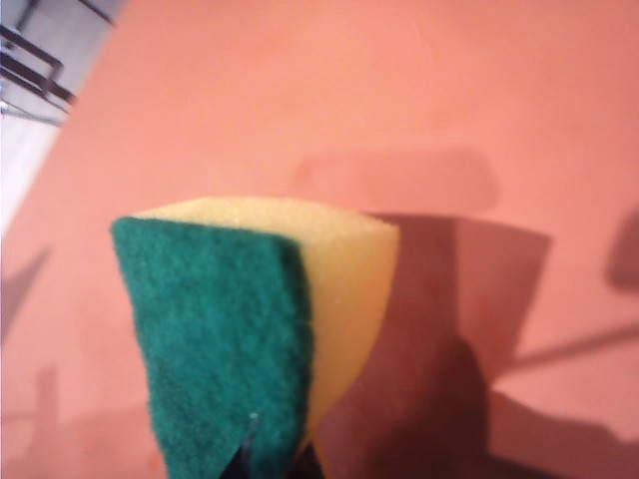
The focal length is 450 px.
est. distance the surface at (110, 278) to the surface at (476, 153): 22 centimetres
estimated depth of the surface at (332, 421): 16 centimetres
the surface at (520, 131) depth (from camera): 16 centimetres
